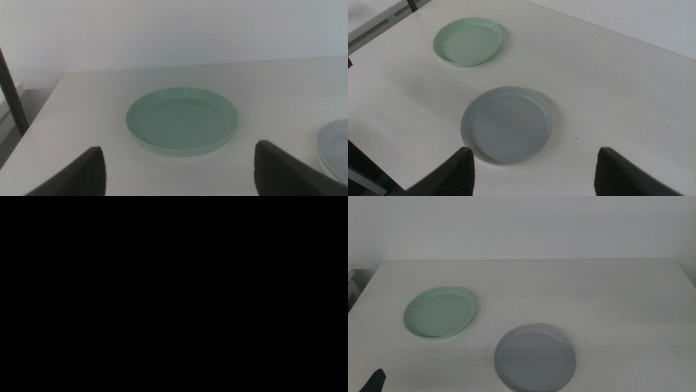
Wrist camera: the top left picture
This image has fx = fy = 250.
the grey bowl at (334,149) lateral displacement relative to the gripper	22.0 cm right
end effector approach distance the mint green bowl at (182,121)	27.6 cm
